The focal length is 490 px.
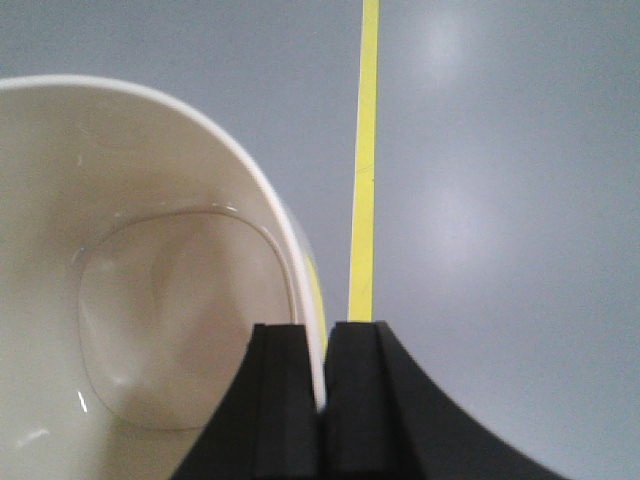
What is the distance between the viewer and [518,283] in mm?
1146

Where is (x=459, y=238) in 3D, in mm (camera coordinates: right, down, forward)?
(341, 36, 1206)

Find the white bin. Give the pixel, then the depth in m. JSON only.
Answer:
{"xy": [151, 281], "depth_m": 0.238}

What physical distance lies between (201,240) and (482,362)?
0.98 meters

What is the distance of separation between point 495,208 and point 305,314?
52.67 inches

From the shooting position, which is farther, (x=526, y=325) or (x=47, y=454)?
(x=526, y=325)

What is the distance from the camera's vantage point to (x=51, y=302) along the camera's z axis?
22.2 centimetres

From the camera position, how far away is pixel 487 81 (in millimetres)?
1596

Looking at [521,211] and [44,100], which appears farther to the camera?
[521,211]

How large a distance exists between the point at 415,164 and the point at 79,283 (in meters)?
1.29

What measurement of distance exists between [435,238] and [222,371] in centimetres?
103.0

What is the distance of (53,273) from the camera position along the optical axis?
220 mm

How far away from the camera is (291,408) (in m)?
0.09

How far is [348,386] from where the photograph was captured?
3.78 inches

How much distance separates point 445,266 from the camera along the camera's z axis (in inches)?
45.67

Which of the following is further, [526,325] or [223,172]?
[526,325]

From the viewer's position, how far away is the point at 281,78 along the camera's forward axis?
1620 mm

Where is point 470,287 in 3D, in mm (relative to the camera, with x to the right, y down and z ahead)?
(344, 146, 1131)
